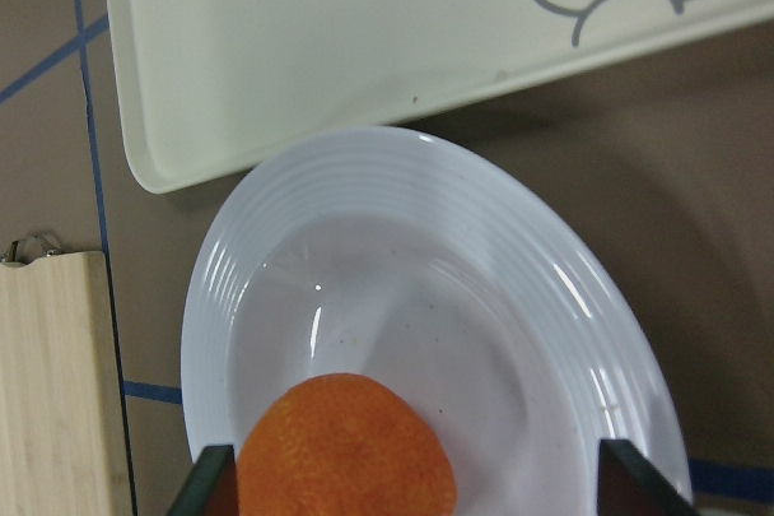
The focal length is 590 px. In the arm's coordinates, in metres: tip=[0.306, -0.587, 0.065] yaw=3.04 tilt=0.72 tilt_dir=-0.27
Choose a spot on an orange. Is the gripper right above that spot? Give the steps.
Orange: pixel (346, 458)
Spot straight below the gripper: (510, 408)
Error right in the picture ≈ -0.030 m
Error up in the picture ≈ -0.009 m
Picture right, in the arm's axes = (cos(yaw), sin(yaw)) = (cos(3.04), sin(3.04)) = (-0.995, 0.101)
Picture up, in the arm's axes = (-sin(yaw), cos(yaw)) = (-0.101, -0.995)
Move = error right * picture right + error up * picture up = -0.030 * (-0.995, 0.101) + (-0.009) * (-0.101, -0.995) = (0.031, 0.006) m
New position = tip + move = (0.306, -0.587) + (0.031, 0.006) = (0.337, -0.581) m
Distance to move = sqrt(0.031^2 + 0.006^2) = 0.032 m
Lined up (within 0.02 m)? 0.032 >= 0.02, so no
